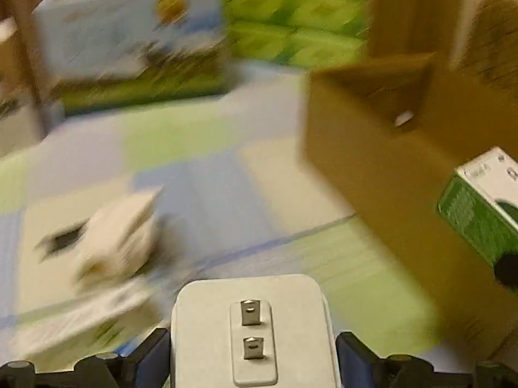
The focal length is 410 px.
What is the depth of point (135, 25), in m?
0.527
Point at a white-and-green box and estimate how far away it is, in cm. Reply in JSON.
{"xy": [492, 202], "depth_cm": 18.8}
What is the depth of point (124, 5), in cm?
49.9
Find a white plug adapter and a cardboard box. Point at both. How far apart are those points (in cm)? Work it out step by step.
White plug adapter: pixel (255, 366), depth: about 13.0 cm
Cardboard box: pixel (380, 167), depth: about 37.7 cm
Difference across the image: about 16.3 cm
Depth difference = 37.7 - 13.0 = 24.7 cm
Total distance = sqrt(difference across the image^2 + depth difference^2) = sqrt(16.3^2 + 24.7^2) = 29.6 cm
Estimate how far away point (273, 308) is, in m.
0.147
